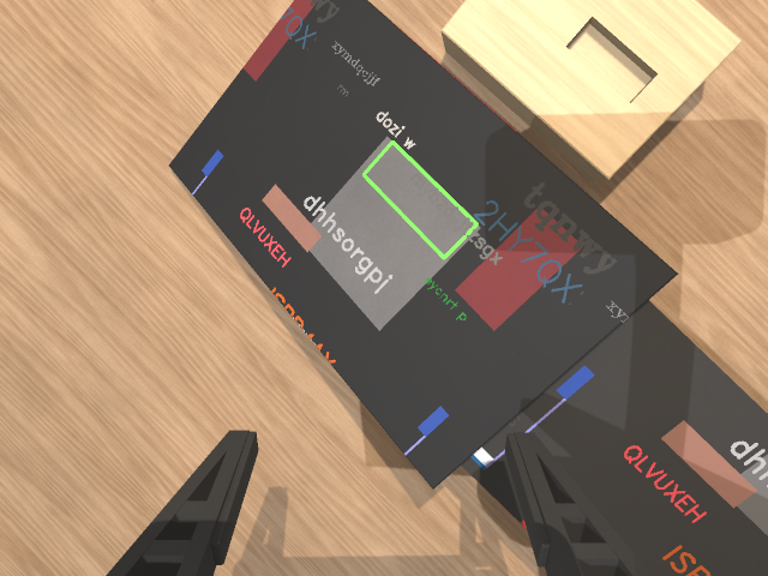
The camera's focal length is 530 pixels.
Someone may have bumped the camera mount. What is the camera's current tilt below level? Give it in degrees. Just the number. 76
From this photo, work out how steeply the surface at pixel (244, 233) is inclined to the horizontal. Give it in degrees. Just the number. 16
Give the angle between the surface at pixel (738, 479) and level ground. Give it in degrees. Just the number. 0
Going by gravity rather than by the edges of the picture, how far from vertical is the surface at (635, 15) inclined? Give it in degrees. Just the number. 90
